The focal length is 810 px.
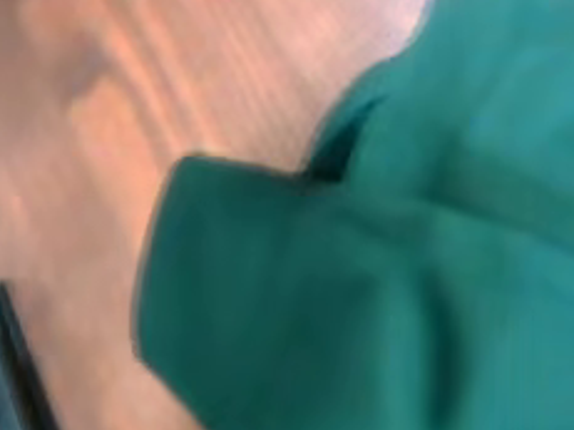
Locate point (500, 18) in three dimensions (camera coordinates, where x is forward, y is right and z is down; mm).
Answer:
(300, 80, -73)

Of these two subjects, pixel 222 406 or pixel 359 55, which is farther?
pixel 359 55

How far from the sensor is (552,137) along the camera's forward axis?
0.28 meters

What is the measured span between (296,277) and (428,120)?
0.08 metres

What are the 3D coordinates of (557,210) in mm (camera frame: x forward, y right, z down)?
(274, 95, -2)

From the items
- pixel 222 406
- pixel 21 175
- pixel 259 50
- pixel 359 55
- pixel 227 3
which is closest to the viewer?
pixel 222 406

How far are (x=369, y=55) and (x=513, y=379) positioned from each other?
16.6 centimetres

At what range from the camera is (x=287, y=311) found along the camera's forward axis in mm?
311

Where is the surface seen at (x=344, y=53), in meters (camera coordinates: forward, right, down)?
(0.377, 0.027, -0.073)

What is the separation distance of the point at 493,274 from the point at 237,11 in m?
0.22

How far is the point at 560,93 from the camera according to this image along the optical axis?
280 millimetres

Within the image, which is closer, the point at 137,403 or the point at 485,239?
the point at 485,239

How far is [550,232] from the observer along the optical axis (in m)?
0.28

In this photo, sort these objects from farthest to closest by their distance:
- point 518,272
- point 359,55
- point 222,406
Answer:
point 359,55
point 222,406
point 518,272

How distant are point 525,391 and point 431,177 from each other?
88 mm

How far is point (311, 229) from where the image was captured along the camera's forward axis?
1.026 ft

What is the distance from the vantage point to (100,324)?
41.8 centimetres

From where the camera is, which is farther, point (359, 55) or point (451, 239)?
point (359, 55)

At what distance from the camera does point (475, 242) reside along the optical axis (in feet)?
0.93

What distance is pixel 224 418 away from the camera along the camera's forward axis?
0.32 m

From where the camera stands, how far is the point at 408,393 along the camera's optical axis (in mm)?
279

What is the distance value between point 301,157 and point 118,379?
140 millimetres

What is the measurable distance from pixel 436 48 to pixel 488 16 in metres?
0.02
